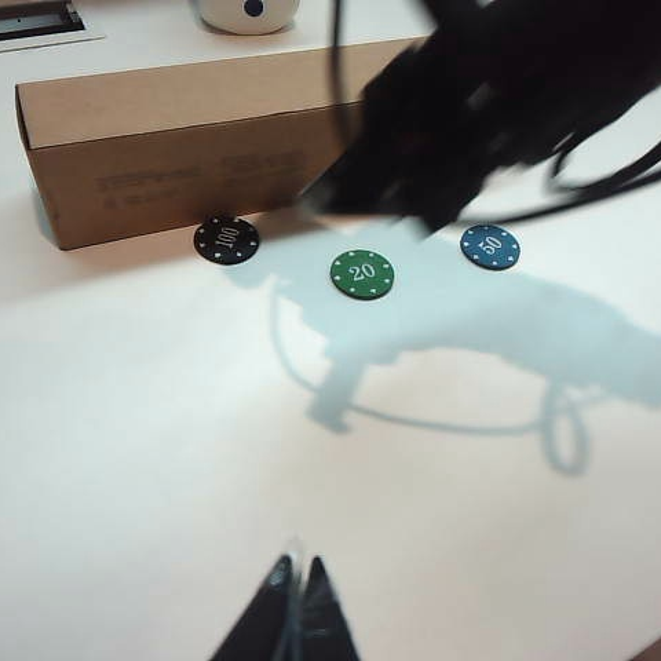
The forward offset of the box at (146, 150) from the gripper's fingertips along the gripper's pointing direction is 274 mm.
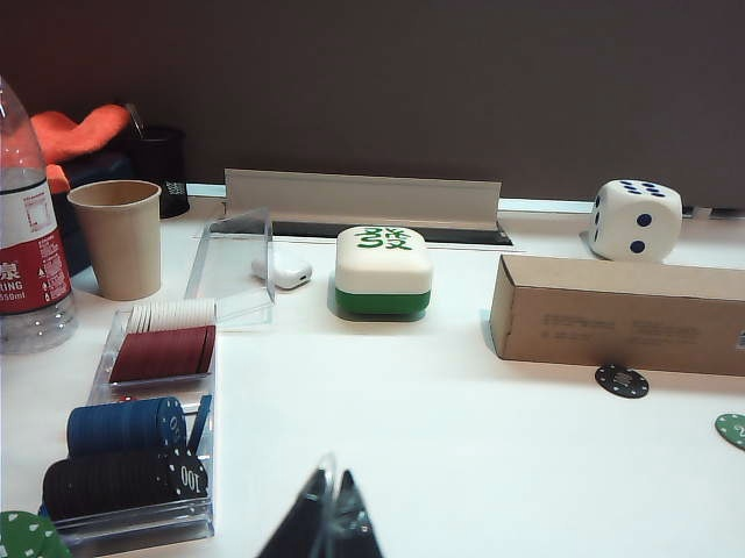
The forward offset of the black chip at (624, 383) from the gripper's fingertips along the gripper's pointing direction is 254 mm.
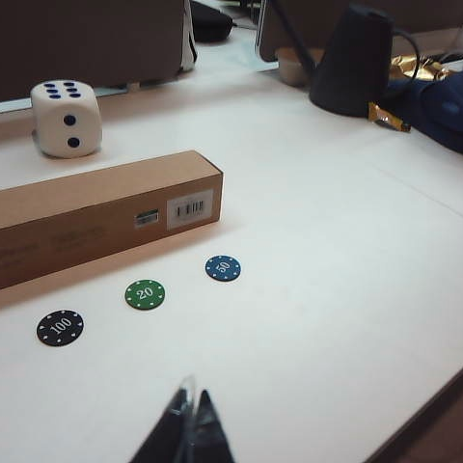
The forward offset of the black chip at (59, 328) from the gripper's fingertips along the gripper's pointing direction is 232 mm.
